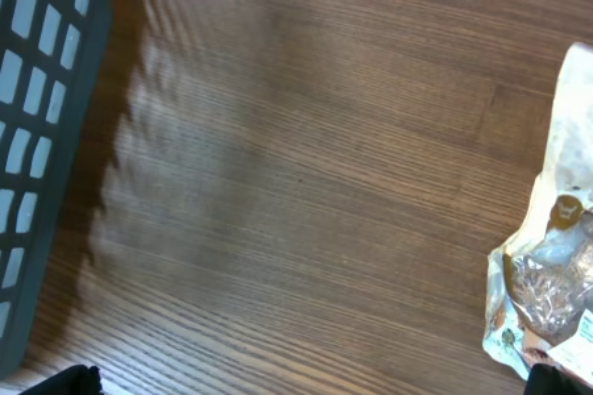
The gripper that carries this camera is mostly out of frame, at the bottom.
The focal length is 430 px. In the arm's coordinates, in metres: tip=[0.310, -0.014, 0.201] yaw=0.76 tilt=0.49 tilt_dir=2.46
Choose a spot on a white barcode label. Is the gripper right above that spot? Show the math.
White barcode label: at (588, 354)
Where the gripper would land: (332, 294)
Error right in the image ≈ 0.170 m
Error up in the image ≈ -0.035 m
Image right, in the arm's axes = (cos(yaw), sin(yaw)) = (cos(0.76), sin(0.76)) = (0.725, 0.689)
Image up, in the arm's axes = (-sin(yaw), cos(yaw)) = (-0.689, 0.725)
Move = error right × image right + error up × image up = 0.170 × (0.725, 0.689) + (-0.035) × (-0.689, 0.725) = (0.147, 0.092) m
Target = tip + move = (0.310, -0.014) + (0.147, 0.092) = (0.457, 0.078) m
Distance to move = √(0.147² + 0.092²) = 0.173 m
Lined up (within 0.02 m)? 0.173 ≥ 0.02, so no
